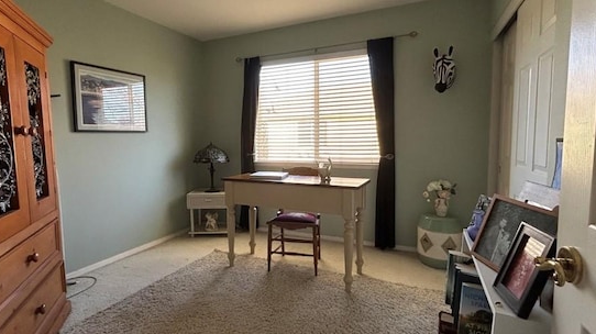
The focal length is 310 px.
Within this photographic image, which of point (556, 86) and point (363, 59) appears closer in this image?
point (556, 86)

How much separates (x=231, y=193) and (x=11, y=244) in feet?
5.06

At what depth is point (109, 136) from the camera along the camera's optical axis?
2954 millimetres

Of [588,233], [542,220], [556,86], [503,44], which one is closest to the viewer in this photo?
[588,233]

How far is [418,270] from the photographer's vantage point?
2855 mm

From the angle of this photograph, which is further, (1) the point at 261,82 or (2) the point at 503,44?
(1) the point at 261,82

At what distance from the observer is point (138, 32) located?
3.20m

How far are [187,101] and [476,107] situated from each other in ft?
10.7

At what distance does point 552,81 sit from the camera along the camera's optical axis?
163cm

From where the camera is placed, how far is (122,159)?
311 cm

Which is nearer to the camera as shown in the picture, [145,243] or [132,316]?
[132,316]

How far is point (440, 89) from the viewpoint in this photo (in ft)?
9.87

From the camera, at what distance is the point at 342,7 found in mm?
3149

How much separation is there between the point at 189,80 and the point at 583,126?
4008mm

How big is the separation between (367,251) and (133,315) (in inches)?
88.6

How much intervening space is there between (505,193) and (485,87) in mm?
1020

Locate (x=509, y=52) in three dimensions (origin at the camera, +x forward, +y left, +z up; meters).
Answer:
(2.62, -1.74, 0.95)

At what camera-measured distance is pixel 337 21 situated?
341 centimetres

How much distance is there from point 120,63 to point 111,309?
2306mm

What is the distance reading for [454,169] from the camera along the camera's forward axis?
313 centimetres

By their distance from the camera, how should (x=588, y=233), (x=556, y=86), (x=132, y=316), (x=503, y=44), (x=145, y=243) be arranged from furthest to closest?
(x=145, y=243) > (x=503, y=44) > (x=132, y=316) > (x=556, y=86) > (x=588, y=233)

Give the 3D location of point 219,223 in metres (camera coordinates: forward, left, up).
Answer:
(4.11, 1.07, -0.76)

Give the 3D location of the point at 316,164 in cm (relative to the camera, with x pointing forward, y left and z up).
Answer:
(368, -21, 3)
